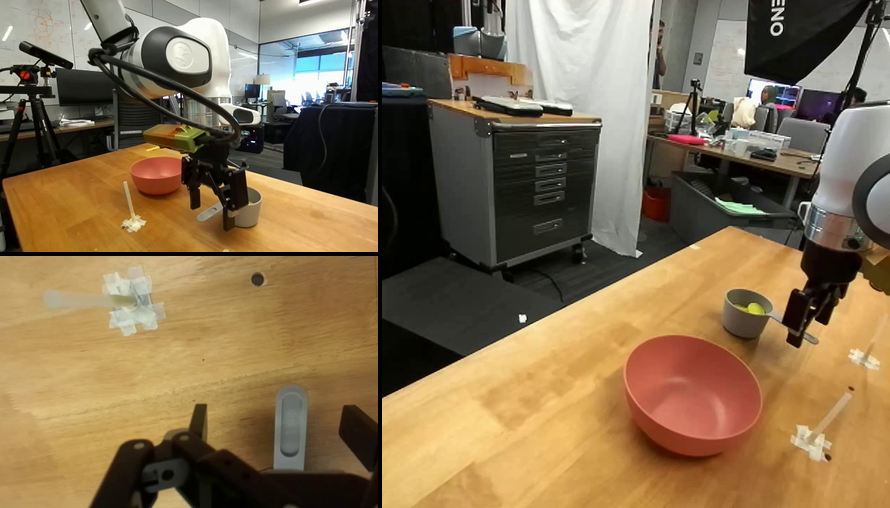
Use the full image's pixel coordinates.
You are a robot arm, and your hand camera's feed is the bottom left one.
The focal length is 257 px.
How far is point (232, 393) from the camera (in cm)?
21.8
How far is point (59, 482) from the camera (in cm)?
26.9
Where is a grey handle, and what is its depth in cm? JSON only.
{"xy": [291, 424], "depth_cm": 15.8}
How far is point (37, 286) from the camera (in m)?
0.210
